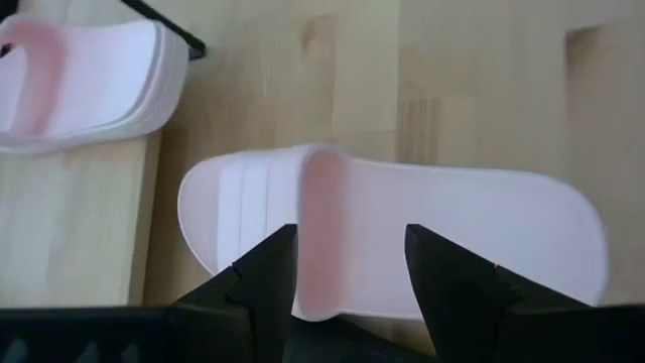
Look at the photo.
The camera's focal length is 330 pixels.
Query: From the jaws, how far left or right is the pink slide @ (514,215)? Reply in plain English.
Result: The side-to-side move that centers the gripper on the pink slide @ (514,215) is 7.7 cm to the right.
Query: How far in the gripper's pointing direction does the pink slide @ (514,215) lie beyond the fingertips? Reply in plain English.
Result: The remaining forward travel before the fingers are even with the pink slide @ (514,215) is 3.9 cm.
